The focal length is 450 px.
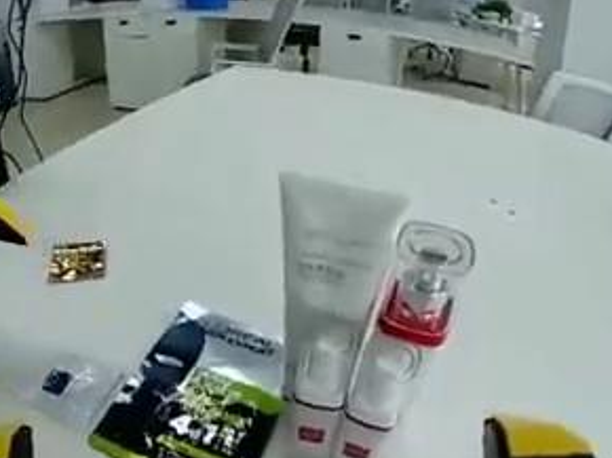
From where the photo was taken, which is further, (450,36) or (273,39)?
(450,36)

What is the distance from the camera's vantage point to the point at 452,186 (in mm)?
641

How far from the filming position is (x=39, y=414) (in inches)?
10.58

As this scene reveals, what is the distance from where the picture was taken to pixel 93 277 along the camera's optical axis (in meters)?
0.410

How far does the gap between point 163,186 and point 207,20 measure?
2354 mm

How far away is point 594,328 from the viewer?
0.395 meters

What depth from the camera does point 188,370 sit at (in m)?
0.321

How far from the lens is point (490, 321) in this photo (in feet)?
1.313

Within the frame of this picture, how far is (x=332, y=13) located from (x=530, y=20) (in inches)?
110.21

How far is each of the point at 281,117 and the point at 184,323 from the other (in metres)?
0.573

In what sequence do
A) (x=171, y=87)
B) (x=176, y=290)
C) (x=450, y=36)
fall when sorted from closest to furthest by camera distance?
(x=176, y=290), (x=450, y=36), (x=171, y=87)

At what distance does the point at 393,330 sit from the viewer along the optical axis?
0.213 meters

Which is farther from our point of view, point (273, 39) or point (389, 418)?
point (273, 39)

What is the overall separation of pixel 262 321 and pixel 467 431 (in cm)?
19.7

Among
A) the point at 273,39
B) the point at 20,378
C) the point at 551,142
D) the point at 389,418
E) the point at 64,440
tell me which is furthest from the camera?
the point at 273,39

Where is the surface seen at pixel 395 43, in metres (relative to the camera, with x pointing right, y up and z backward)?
(0.535, 1.063, -2.371)

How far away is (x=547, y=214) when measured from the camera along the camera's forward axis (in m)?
0.600

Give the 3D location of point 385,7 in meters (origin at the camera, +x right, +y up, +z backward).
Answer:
(0.821, 2.164, -3.942)

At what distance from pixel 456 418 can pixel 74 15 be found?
355.5cm

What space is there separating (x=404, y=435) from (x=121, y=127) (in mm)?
719

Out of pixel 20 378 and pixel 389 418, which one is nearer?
pixel 389 418

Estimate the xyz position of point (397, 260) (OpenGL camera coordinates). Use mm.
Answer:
(44, -15, -210)

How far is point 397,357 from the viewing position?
206mm
